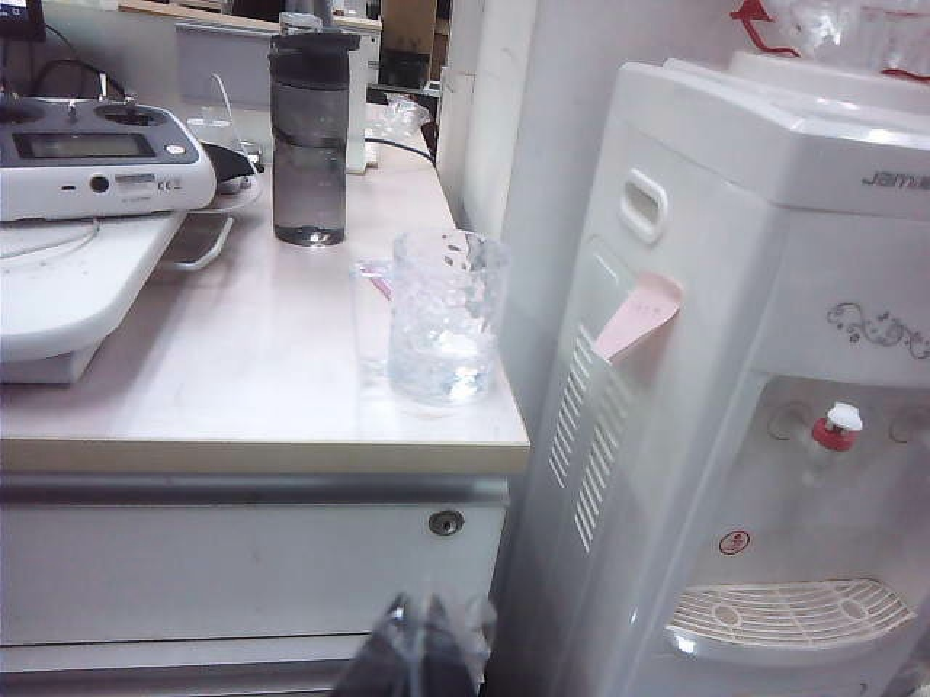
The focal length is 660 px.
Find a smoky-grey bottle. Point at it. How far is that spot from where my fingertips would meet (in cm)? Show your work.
Where the fingertips would meet: pixel (412, 614), depth ≈ 9.5 cm
Smoky-grey bottle: pixel (310, 138), depth ≈ 61.1 cm
Ahead = object depth − fingertip depth = 61.1 − 9.5 = 51.6 cm
Right of the fingertips ≈ -14.5 cm
Down from the fingertips ≈ -23.4 cm
Total distance = √(ahead² + right² + down²) = √(51.6² + (-14.5)² + (-23.4)²) = 58.5 cm
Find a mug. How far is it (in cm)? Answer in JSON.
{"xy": [443, 321], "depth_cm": 42.4}
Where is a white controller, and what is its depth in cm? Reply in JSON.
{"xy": [95, 153], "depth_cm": 47.6}
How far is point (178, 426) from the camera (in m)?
0.385
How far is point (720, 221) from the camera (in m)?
0.407
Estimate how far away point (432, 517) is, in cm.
45.1
